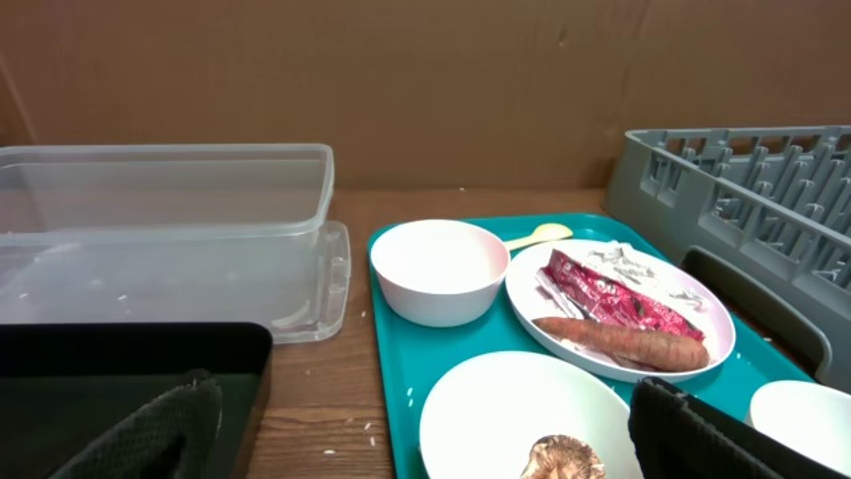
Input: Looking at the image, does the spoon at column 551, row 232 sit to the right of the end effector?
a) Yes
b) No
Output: a
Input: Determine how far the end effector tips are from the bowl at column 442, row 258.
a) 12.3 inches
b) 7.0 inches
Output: a
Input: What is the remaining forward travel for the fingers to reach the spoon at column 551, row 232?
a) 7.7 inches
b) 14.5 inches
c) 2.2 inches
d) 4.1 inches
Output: b
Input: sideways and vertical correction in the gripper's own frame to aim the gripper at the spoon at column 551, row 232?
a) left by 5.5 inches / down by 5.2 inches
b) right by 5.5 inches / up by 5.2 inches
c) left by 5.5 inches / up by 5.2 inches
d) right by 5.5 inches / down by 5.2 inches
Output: d
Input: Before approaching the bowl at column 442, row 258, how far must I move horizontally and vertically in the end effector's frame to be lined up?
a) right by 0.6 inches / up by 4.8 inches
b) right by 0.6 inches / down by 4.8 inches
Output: b
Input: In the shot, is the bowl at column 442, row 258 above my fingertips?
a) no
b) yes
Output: b
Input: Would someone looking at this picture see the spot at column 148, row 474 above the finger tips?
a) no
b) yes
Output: a
